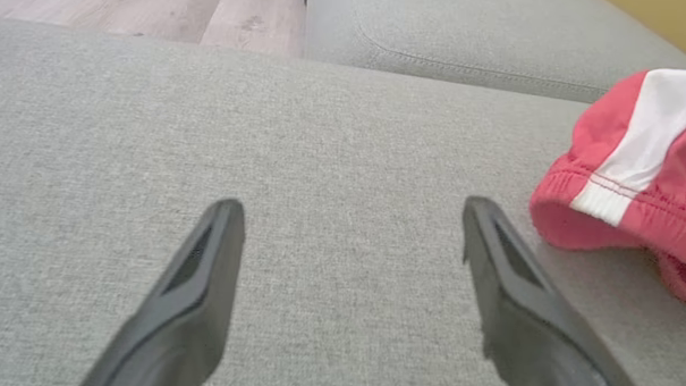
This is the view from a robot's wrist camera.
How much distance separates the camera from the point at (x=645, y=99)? approximately 9.4 inches
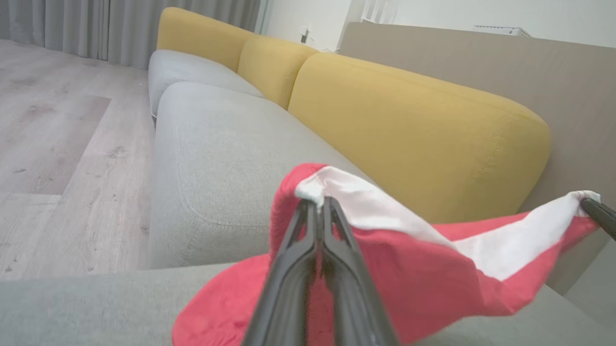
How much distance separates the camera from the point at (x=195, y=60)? approximately 78.5 inches
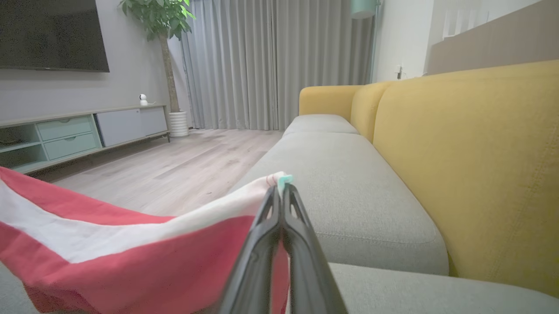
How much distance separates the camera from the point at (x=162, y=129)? approximately 109.4 inches
